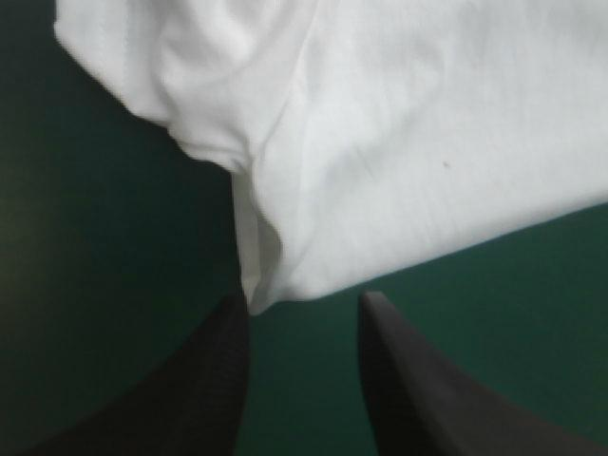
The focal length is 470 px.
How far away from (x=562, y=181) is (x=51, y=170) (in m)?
0.189

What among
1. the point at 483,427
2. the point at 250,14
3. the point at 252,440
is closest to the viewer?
the point at 483,427

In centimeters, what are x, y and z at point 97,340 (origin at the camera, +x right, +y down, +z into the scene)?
(-7.0, 4.7, 16.4)

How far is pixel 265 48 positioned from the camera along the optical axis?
0.138 metres

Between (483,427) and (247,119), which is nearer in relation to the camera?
(483,427)

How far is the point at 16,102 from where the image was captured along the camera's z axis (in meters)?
0.143

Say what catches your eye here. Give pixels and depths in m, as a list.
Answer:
- T-shirt [400,142]: 0.171 m

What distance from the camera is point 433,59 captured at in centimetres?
16.8

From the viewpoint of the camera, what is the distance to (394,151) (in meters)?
0.171

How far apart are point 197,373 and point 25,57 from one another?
0.374ft

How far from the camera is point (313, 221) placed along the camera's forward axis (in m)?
0.160

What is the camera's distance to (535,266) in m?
0.199

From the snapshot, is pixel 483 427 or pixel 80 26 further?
pixel 80 26

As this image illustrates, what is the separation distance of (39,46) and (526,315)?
0.209m

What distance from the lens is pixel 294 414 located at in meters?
0.188

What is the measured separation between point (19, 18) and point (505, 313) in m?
0.206

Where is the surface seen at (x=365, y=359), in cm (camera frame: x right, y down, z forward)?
(1.5, 3.6, 10.9)

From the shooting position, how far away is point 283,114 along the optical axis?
0.482 feet
